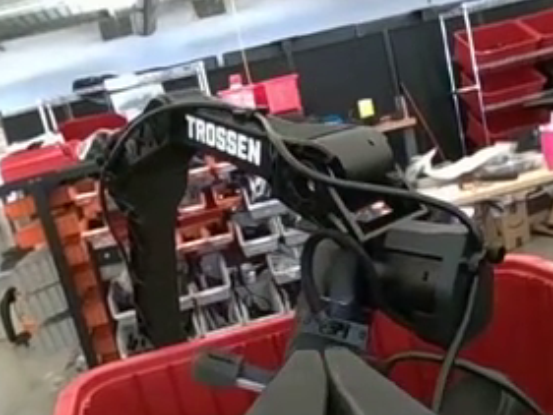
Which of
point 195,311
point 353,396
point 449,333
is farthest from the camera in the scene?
point 195,311

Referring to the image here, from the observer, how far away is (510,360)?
611 millimetres

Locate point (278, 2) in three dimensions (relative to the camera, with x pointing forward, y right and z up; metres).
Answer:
(5.283, 0.009, 1.624)

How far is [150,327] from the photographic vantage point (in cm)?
69.6

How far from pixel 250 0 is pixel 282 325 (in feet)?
16.482

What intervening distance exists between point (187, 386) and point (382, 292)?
7.70 inches

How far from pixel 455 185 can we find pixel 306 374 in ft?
9.003

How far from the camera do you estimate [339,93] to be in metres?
4.734

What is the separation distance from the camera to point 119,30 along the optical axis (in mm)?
5291

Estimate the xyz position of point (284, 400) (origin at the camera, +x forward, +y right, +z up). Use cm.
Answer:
(8.1, 0.1, -2.5)

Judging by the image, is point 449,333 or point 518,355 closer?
point 449,333

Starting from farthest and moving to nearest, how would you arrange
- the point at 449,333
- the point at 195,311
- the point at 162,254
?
1. the point at 195,311
2. the point at 162,254
3. the point at 449,333

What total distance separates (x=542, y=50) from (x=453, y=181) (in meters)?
2.125

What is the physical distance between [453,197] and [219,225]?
90.7 cm

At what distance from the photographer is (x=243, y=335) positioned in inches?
21.81

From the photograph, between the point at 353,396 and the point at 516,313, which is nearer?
the point at 353,396

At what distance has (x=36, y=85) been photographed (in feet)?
17.206

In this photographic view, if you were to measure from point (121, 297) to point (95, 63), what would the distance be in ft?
11.267

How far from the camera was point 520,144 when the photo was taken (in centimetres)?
271.1

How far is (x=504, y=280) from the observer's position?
0.598m

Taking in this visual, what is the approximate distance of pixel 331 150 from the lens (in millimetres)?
449

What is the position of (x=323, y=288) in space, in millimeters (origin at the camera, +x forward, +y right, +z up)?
(462, 34, -59)
